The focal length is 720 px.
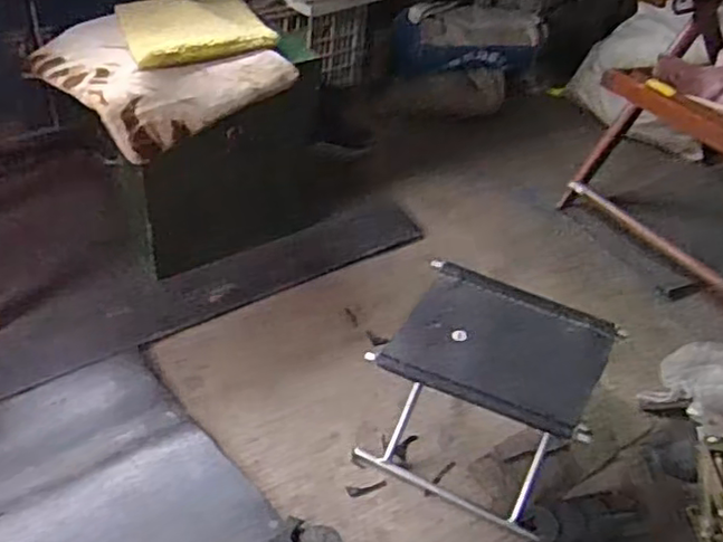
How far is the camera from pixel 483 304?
98.7 centimetres

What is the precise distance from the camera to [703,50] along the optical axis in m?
1.248

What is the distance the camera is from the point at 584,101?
1602 millimetres

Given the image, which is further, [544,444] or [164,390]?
[164,390]

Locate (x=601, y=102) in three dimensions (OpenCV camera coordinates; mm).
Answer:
(516, -363, 1555)

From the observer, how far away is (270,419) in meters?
1.062

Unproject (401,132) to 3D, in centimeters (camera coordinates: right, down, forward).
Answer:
(9.1, -31.6, 163.8)

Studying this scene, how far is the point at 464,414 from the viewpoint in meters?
1.087

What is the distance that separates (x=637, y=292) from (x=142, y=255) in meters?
0.872

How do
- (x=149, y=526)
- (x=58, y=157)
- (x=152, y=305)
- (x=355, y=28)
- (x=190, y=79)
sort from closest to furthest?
(x=149, y=526) < (x=190, y=79) < (x=152, y=305) < (x=58, y=157) < (x=355, y=28)

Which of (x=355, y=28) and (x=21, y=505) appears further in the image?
(x=355, y=28)

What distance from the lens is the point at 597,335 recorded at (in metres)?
0.954

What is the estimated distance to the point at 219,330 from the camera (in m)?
1.220

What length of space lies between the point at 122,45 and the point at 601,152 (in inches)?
33.52

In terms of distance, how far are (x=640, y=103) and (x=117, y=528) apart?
3.481ft

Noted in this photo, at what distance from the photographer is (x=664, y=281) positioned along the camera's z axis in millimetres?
1250

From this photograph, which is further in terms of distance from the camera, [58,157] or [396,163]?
[396,163]

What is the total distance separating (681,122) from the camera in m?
1.183

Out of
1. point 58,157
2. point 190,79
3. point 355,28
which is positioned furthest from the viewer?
point 355,28

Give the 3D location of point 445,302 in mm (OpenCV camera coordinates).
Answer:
(113, 42, 976)

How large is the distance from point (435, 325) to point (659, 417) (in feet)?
1.221

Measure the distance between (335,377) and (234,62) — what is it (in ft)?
1.678

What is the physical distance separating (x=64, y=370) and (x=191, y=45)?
53.8cm
